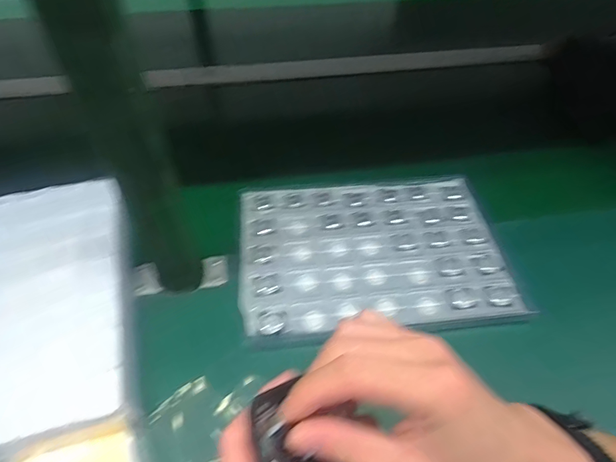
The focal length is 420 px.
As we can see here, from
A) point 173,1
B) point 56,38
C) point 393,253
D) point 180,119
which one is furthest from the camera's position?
point 180,119

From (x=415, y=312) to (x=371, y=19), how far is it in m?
1.623

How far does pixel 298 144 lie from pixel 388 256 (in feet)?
2.992

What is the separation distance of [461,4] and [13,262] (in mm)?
1485

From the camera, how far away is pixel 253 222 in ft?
1.744

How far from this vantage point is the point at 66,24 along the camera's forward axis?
0.798ft

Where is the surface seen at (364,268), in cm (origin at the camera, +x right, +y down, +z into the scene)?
(6.7, 4.4, 49.0)

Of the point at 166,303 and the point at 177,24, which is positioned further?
the point at 177,24

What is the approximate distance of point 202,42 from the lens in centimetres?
113.8

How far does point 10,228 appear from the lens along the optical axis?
1.596 ft

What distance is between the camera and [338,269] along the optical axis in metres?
0.487

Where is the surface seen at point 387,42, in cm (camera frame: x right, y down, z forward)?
(35.0, -82.3, 181.8)

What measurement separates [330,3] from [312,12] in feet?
0.412

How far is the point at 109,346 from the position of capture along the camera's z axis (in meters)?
0.397

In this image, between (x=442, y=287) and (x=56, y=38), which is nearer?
(x=56, y=38)

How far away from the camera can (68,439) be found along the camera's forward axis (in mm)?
361

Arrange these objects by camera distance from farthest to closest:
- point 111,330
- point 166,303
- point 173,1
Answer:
1. point 173,1
2. point 166,303
3. point 111,330

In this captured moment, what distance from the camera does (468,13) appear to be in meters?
1.391

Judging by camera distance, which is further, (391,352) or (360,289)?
(360,289)

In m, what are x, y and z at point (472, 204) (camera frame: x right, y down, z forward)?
(0.220, -0.035, 0.554)

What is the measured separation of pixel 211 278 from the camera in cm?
48.0

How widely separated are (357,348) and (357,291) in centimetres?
27.0

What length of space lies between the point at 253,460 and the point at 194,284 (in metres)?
0.300
